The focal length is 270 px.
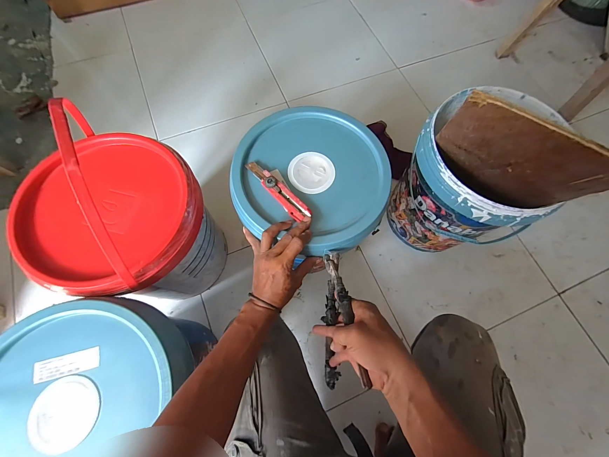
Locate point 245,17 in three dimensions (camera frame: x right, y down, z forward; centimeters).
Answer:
(-25.5, -90.3, 114.7)

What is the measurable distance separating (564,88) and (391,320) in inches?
43.20

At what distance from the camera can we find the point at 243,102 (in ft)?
3.399

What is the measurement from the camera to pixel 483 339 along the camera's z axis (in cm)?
48.7

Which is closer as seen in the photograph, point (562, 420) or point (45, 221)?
point (45, 221)

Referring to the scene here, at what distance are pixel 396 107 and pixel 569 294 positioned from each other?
0.814m

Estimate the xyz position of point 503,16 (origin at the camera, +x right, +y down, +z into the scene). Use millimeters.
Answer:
(920, -981, 1240)

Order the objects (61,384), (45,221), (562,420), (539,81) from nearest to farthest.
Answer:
(61,384) → (45,221) → (562,420) → (539,81)

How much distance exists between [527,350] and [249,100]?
3.979ft

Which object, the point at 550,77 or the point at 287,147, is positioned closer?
the point at 287,147

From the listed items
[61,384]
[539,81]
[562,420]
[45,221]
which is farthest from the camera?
[539,81]

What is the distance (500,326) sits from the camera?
0.767m

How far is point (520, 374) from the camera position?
2.401 feet

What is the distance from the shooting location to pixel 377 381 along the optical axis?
1.076ft

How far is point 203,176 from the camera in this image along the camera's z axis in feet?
2.910

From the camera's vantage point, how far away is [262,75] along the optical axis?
1.062 metres

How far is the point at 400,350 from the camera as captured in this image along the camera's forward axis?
0.323 meters

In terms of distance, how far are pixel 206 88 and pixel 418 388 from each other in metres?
1.159

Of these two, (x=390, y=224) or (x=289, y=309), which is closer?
(x=289, y=309)

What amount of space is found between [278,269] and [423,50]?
4.068 ft

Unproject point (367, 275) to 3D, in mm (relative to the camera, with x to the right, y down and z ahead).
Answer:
(193, 144, 815)

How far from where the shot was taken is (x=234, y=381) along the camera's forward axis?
1.138 feet

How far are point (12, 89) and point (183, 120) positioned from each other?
2.098 ft
